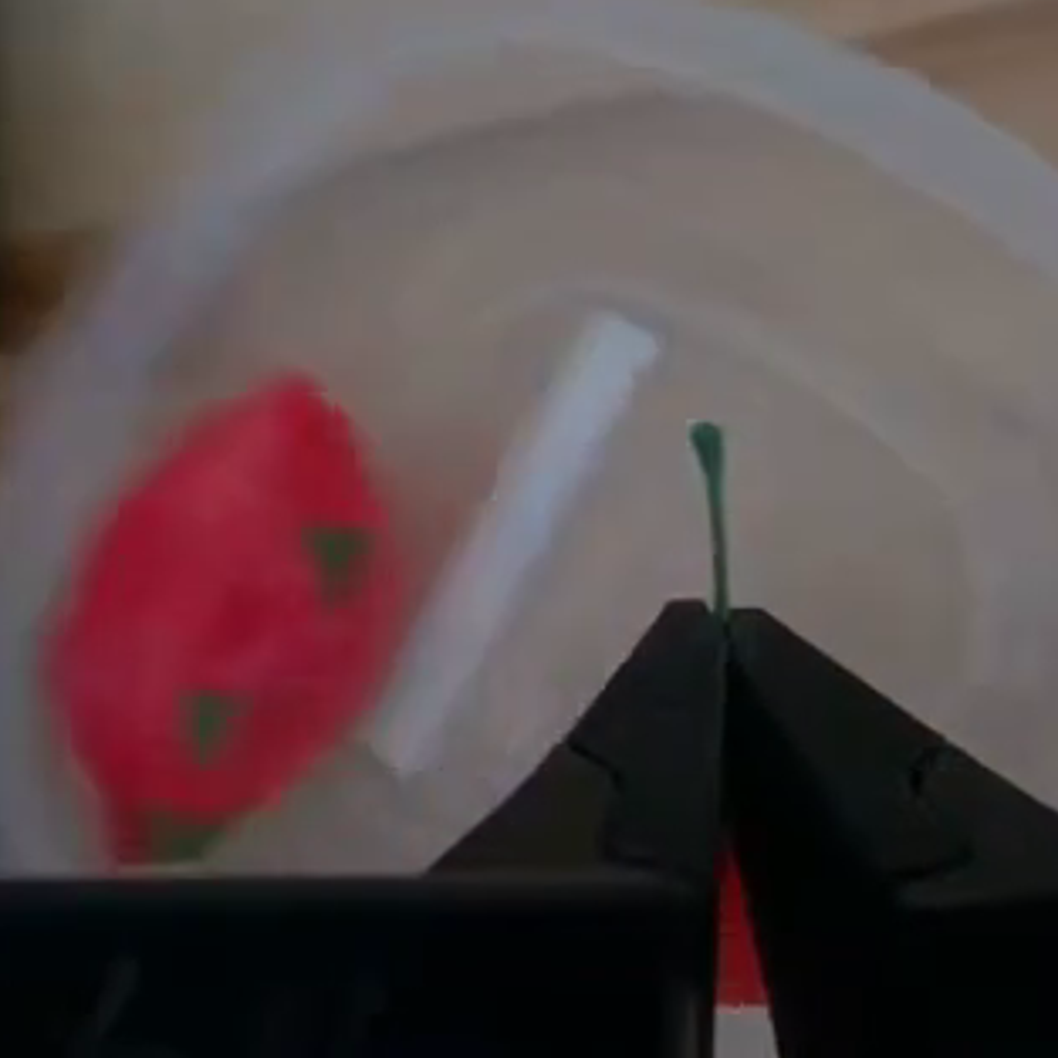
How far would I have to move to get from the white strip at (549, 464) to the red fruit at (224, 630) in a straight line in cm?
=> 6.3 cm
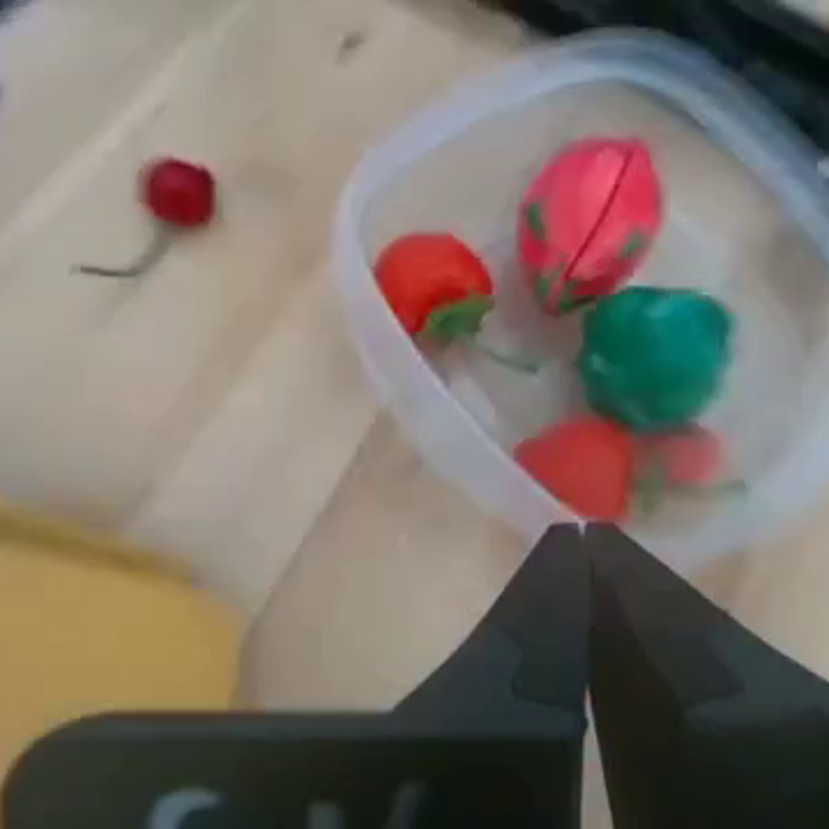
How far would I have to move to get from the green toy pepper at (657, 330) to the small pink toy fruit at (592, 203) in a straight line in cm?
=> 4.9 cm
